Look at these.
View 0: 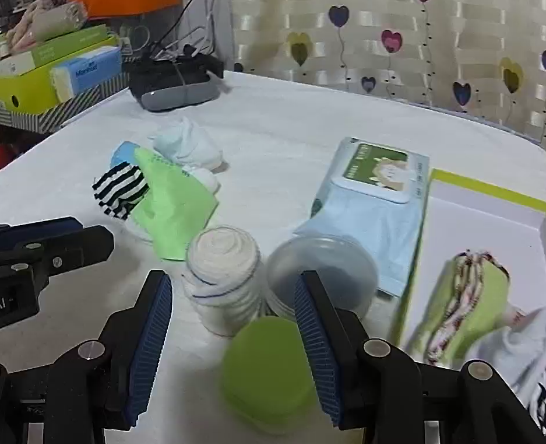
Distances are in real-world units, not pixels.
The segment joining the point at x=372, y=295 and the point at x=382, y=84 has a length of 636 millimetres.
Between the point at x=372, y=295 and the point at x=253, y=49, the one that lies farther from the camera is the point at x=253, y=49.
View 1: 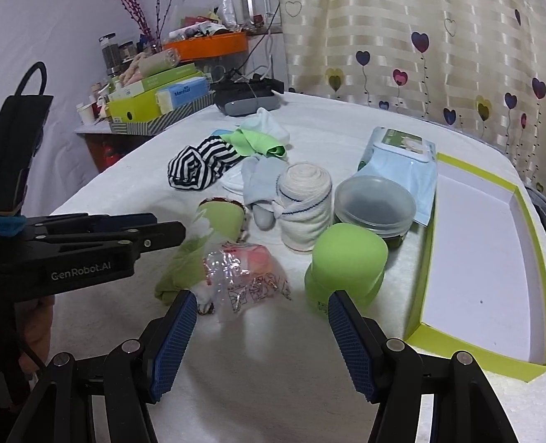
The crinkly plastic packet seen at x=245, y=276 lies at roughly 175 millimetres from the camera.
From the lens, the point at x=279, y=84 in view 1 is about 519 millimetres away.
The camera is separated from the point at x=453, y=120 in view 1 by 542 millimetres.
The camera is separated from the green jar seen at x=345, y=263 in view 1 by 149 millimetres.
